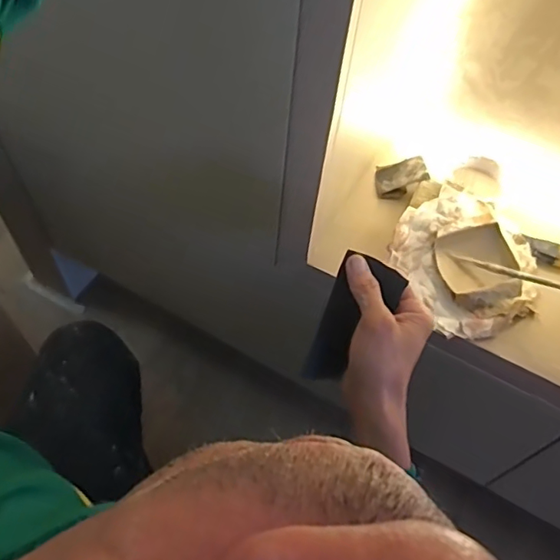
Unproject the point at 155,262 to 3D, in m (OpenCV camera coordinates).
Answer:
(-0.220, -0.030, 0.937)

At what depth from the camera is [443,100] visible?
719 millimetres

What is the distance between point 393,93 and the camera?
731mm

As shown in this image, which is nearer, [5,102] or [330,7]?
[330,7]

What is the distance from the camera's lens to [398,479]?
90mm

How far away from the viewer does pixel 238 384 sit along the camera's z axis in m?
1.08

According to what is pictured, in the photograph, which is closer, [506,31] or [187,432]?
[506,31]

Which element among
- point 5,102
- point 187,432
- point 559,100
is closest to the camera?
point 559,100

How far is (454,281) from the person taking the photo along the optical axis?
2.016 feet

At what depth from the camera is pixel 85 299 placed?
1.19m

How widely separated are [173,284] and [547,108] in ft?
2.10

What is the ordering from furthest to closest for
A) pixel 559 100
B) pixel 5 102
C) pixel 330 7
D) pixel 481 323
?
pixel 5 102 > pixel 559 100 > pixel 481 323 > pixel 330 7

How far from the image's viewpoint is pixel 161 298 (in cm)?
97.9

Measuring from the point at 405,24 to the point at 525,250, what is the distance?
0.32 metres

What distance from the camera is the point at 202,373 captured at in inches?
42.01

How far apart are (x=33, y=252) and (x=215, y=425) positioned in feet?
1.70

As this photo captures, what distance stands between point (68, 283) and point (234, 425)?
0.47 m

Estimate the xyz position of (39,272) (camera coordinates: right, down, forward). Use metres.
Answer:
(-0.517, -0.016, 1.144)

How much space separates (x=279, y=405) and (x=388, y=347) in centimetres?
69.4

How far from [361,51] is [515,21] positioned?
0.601ft

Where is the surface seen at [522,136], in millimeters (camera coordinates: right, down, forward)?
(323, -191, 710)

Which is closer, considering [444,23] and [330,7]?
[330,7]

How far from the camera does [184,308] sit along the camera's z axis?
979mm
